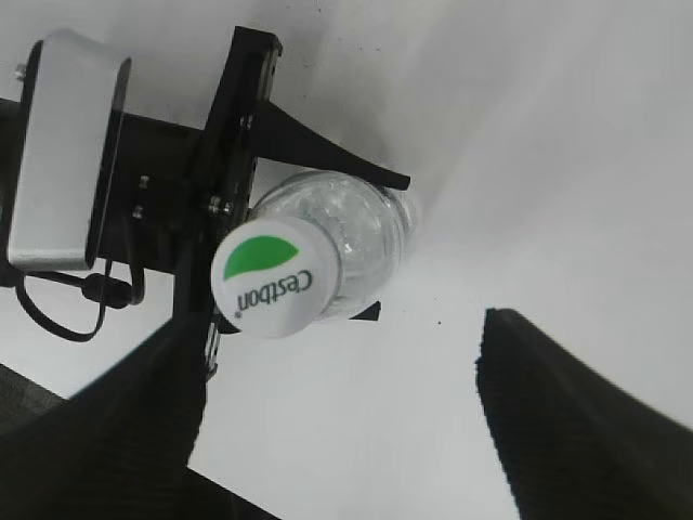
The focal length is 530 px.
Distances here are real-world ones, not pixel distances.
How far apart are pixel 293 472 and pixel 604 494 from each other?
0.323m

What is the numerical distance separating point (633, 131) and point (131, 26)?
0.314m

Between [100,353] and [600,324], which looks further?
[100,353]

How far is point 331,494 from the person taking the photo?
356 millimetres

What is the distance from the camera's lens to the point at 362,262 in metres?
0.209

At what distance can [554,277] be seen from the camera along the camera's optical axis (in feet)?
1.038

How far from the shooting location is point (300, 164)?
0.246 meters

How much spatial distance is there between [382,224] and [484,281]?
0.123 meters

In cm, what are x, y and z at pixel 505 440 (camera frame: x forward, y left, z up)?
(10.7, -3.1, -4.0)

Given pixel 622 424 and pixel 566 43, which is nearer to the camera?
pixel 622 424

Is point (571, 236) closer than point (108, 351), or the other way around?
point (571, 236)

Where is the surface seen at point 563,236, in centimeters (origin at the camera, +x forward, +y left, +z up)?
(31.3, -12.6, 0.2)

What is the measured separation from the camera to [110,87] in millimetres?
175

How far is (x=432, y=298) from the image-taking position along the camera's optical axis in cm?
33.1

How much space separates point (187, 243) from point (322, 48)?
0.155 m

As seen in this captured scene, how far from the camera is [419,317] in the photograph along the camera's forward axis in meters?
0.334

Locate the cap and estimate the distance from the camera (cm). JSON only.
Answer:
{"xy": [272, 276], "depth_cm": 14.4}

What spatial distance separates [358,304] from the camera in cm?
21.0
